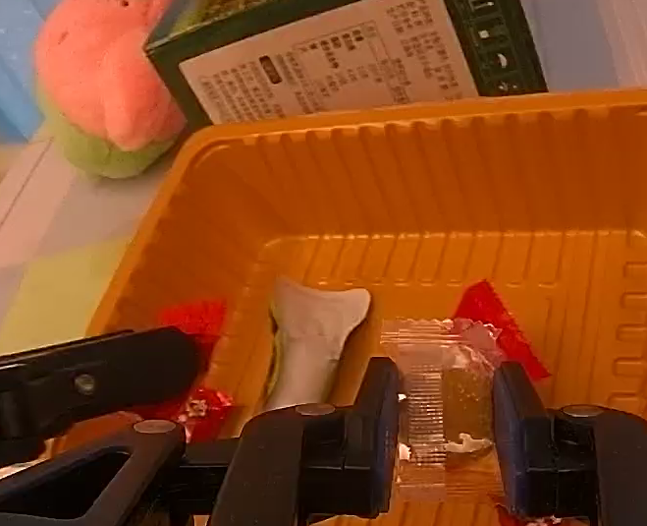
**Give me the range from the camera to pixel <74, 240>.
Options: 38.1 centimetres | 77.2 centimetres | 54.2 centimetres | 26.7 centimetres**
54.2 centimetres

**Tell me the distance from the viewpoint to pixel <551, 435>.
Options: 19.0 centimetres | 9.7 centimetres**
9.7 centimetres

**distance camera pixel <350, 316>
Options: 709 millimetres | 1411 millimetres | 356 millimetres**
356 millimetres

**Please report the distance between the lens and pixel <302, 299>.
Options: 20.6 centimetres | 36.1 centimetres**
36.1 centimetres

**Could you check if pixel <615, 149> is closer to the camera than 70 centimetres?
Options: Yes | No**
Yes

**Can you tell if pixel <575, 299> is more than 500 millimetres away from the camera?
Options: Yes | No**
No

